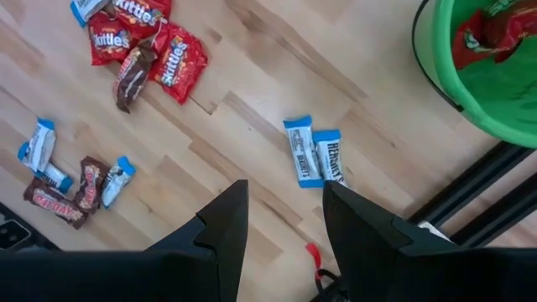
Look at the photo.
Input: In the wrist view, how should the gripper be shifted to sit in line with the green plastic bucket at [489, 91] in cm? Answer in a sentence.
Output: The end effector points straight at the green plastic bucket after shifting 21.7 cm to the right and 1.5 cm up.
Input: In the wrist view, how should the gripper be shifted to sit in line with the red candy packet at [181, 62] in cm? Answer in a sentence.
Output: The end effector points straight at the red candy packet at [181, 62] after shifting 11.7 cm to the left and 3.8 cm up.
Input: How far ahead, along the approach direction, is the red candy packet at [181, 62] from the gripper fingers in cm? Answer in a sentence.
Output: Along where the gripper points, the separation between its tips and the red candy packet at [181, 62] is 25.7 cm.
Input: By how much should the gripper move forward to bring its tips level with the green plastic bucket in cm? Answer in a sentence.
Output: The green plastic bucket lies ahead of the gripper tips, along the gripper axis, by 18.5 cm.
